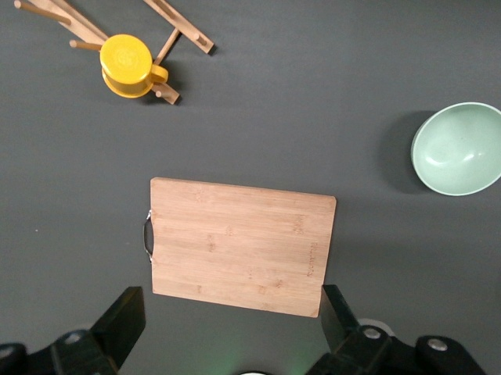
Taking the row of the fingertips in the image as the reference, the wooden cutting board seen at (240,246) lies above it.
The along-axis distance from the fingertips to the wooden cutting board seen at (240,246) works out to 38.8 cm.
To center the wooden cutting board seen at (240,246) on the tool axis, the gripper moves 1.3 cm to the left and 7.4 cm down.
